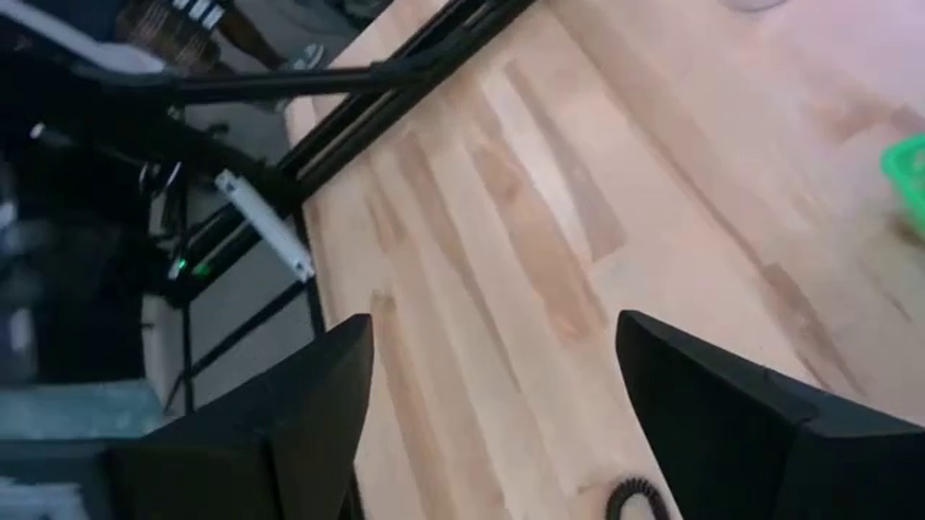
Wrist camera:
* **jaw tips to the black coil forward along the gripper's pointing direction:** 0.138 meters
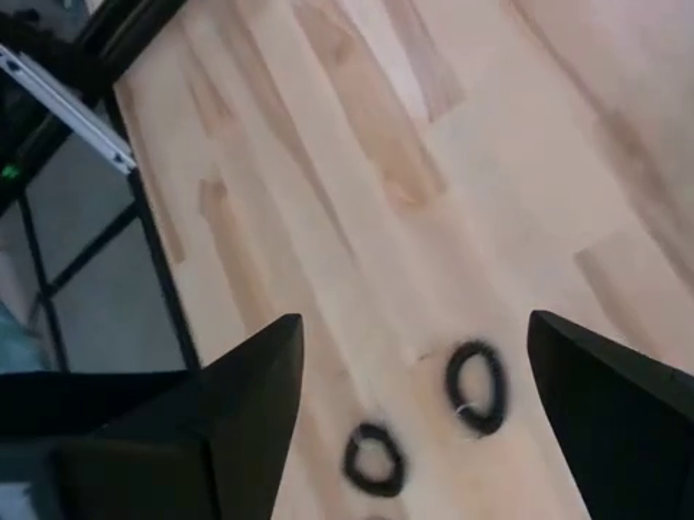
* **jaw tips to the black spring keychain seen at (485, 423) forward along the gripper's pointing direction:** 0.143 meters
